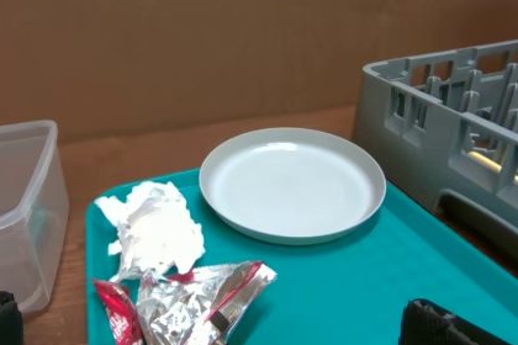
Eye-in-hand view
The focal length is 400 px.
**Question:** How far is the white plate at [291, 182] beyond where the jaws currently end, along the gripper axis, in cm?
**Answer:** 32.7

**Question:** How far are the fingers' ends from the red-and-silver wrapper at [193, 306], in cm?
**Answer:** 18.8

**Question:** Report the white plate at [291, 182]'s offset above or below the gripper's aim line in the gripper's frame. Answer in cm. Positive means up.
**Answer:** -13.5

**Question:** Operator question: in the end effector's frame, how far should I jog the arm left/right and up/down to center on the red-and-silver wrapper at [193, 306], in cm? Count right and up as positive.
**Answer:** -1.3, -13.0

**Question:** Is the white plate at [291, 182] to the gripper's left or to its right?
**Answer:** right

